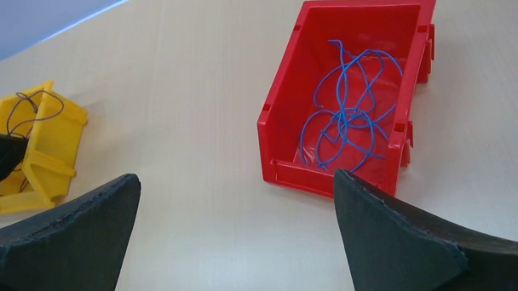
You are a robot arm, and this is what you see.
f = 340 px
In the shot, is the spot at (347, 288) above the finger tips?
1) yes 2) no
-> 2
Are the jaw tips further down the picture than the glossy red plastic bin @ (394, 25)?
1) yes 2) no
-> 1
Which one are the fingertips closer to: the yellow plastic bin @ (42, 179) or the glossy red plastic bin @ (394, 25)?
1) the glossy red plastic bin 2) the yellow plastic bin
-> 1
